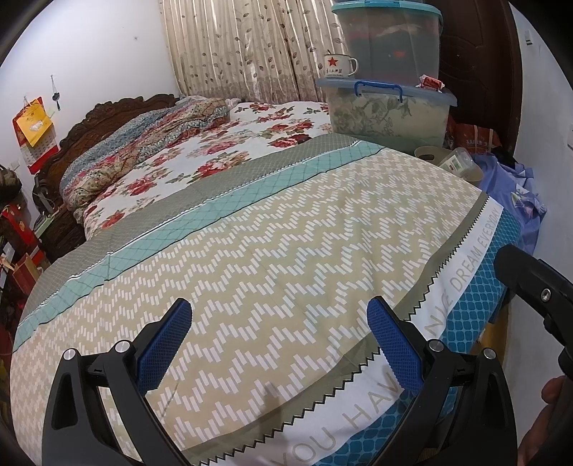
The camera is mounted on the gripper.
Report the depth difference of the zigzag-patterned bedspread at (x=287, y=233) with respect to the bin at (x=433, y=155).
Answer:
-22.7 centimeters
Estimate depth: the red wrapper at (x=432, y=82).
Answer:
39.6 centimeters
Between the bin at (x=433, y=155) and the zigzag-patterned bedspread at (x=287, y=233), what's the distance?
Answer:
58.2 centimeters
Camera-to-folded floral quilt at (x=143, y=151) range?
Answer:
115.4 centimeters
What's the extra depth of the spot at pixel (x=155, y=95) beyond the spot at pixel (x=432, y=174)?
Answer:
135.0 centimeters
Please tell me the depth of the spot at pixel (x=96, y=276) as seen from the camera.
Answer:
29.2 centimeters
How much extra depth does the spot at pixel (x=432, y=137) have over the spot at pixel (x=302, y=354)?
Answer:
33.1 centimeters
